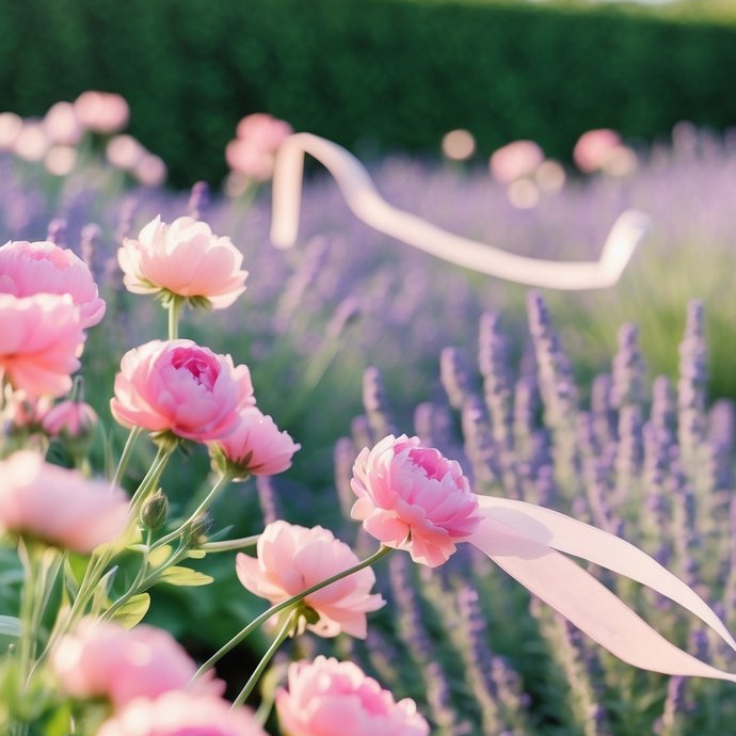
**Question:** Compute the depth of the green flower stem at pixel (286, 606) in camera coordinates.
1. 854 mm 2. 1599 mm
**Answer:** 1. 854 mm

